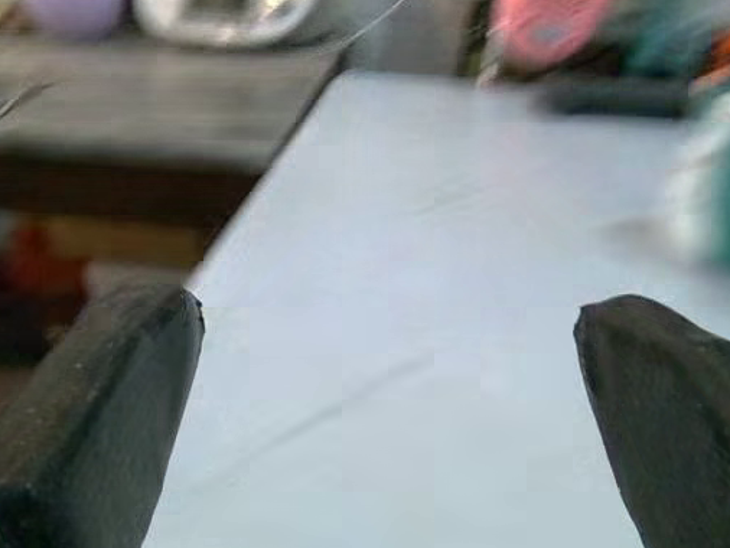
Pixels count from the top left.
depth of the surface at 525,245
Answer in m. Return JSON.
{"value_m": 0.353}
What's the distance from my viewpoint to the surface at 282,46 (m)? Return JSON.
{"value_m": 0.851}
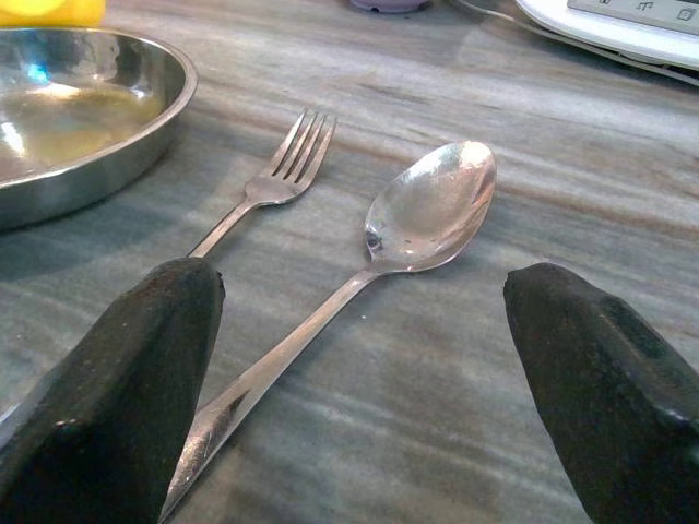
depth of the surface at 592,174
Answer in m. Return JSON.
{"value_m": 0.194}
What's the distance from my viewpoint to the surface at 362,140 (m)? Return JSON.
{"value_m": 0.208}
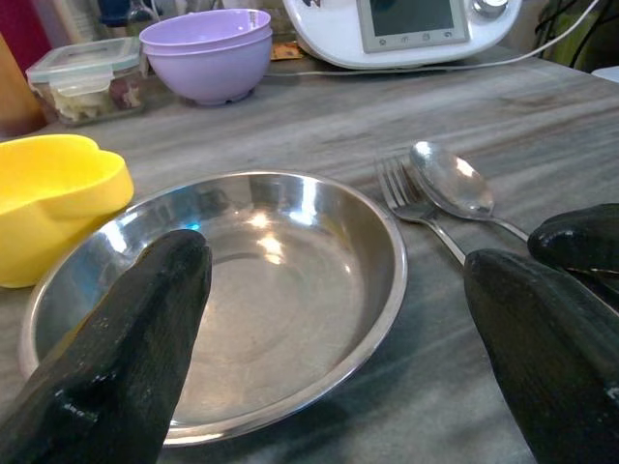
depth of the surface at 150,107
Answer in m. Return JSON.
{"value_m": 0.450}
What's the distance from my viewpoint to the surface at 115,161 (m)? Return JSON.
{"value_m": 0.207}
